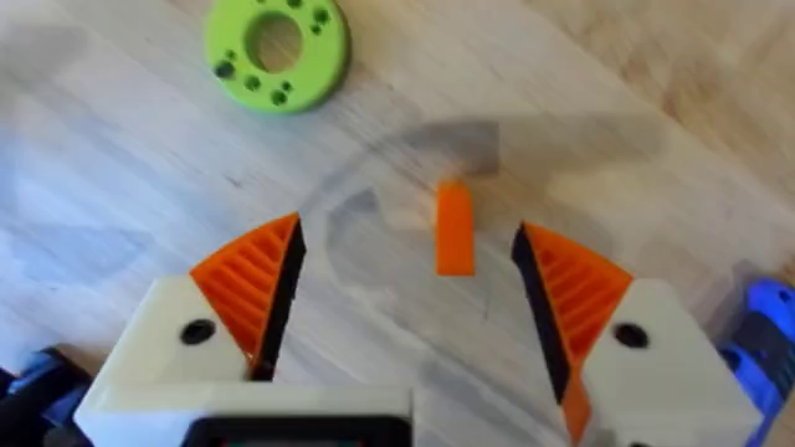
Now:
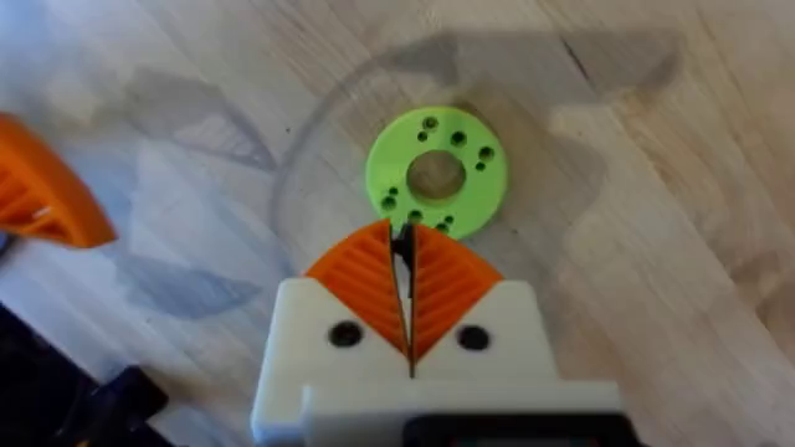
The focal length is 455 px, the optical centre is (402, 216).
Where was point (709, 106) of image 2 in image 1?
out of view
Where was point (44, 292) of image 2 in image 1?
out of view
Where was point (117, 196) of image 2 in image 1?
[1, 154]
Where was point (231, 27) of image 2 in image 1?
out of view
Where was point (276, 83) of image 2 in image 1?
out of view
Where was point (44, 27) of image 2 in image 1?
out of view
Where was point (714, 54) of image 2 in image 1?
out of view
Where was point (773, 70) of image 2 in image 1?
out of view
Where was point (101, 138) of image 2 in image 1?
out of view
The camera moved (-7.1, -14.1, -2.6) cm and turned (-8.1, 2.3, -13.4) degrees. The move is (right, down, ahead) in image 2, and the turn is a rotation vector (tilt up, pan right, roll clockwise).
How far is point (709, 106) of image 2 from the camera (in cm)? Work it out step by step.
In image 1: out of view, so can't triangulate
Depth by eye: about 27.2 cm
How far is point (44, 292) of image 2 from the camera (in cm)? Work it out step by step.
In image 1: out of view, so can't triangulate
Depth by eye: about 36.0 cm
